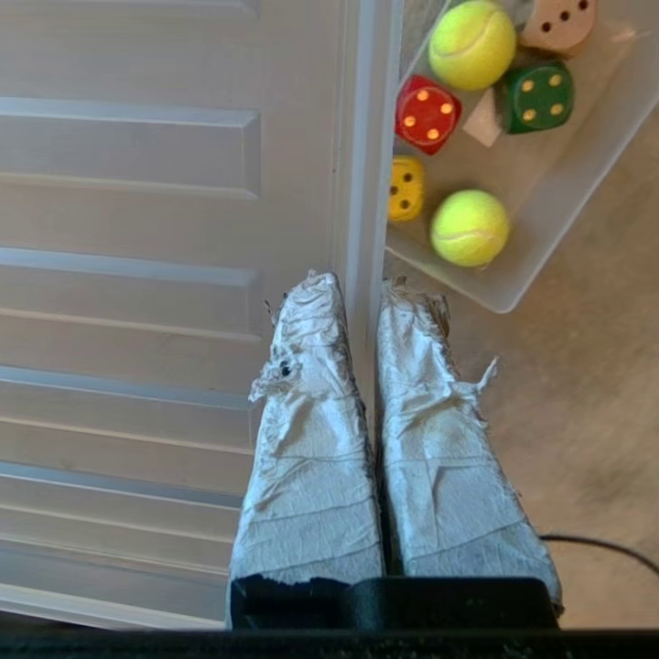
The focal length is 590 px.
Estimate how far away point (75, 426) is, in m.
0.27
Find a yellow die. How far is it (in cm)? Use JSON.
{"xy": [404, 204], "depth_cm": 49.5}
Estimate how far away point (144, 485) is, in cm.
28.4
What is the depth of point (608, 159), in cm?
45.4
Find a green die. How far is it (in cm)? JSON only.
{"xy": [538, 85], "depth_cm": 45.6}
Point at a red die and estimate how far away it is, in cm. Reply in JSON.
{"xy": [428, 111], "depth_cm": 46.3}
